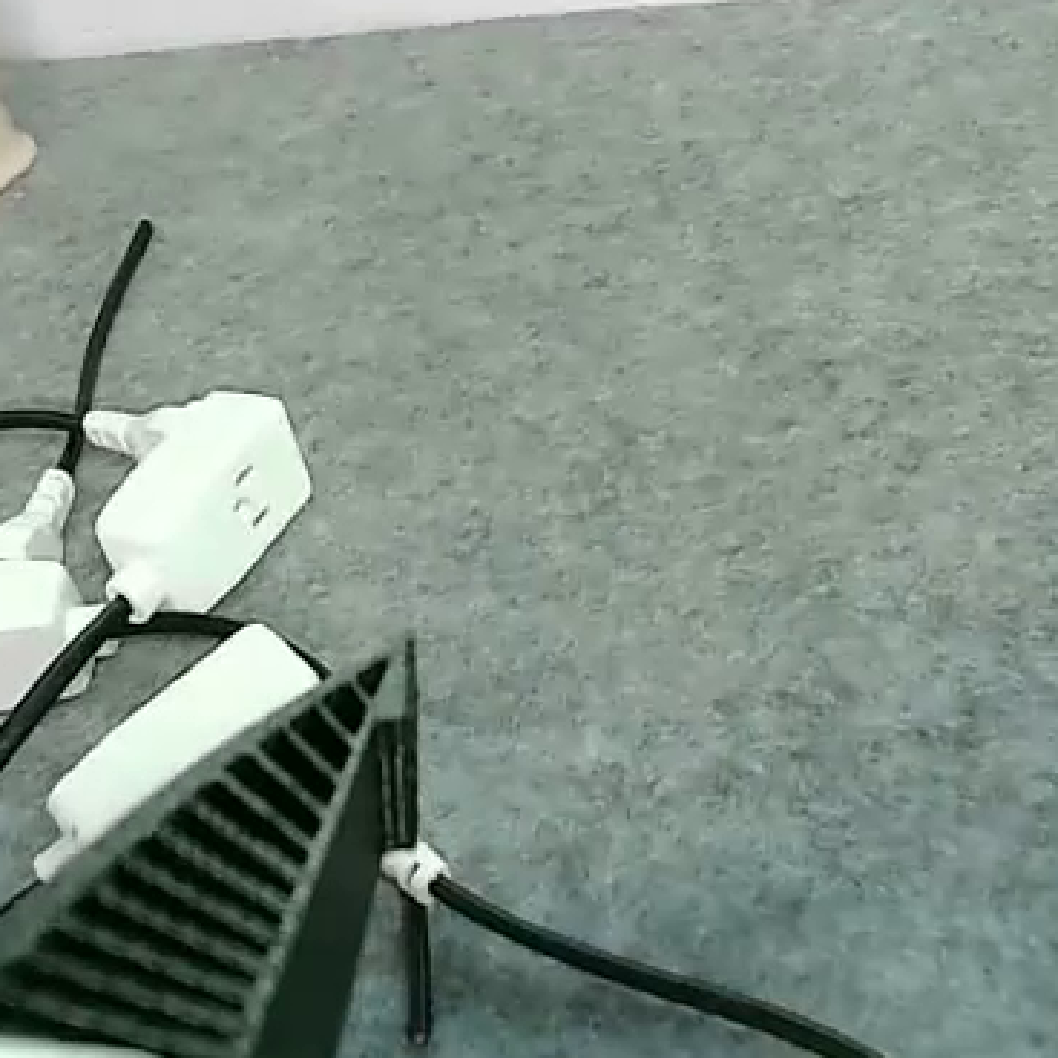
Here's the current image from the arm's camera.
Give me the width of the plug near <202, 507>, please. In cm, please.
about 3.3 cm
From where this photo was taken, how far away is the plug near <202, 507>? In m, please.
about 0.268 m
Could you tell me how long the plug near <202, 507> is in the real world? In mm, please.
about 54 mm
